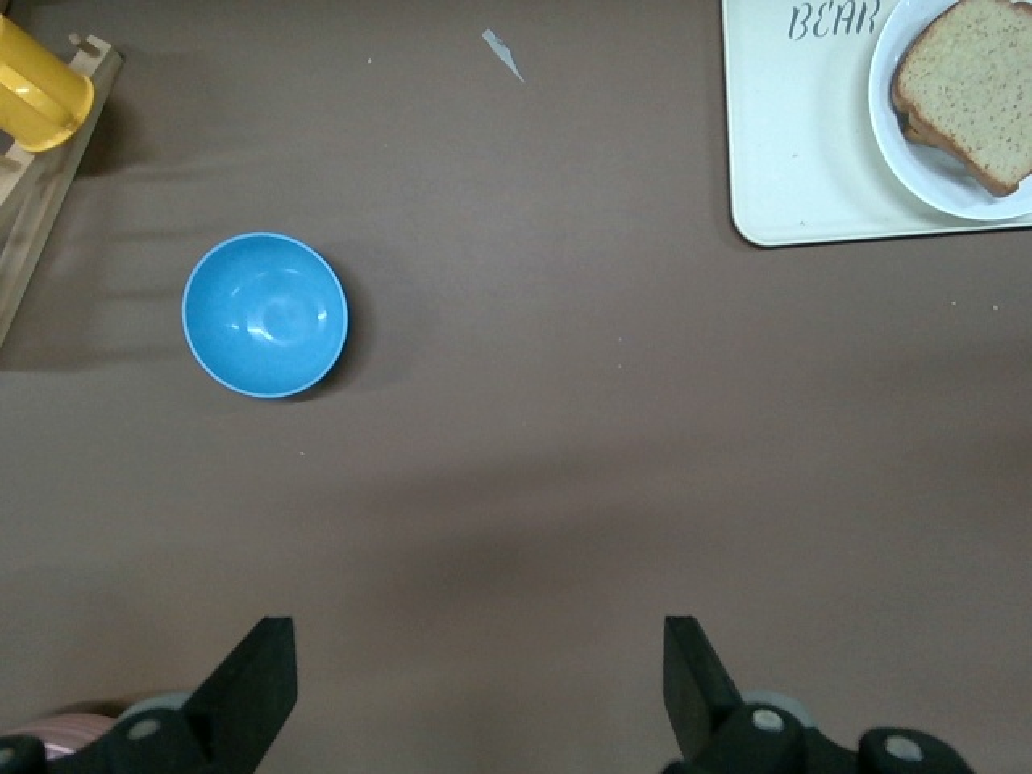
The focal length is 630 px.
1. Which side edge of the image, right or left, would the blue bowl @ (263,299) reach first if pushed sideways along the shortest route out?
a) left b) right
a
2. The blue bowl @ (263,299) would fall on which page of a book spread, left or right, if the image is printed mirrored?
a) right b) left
a
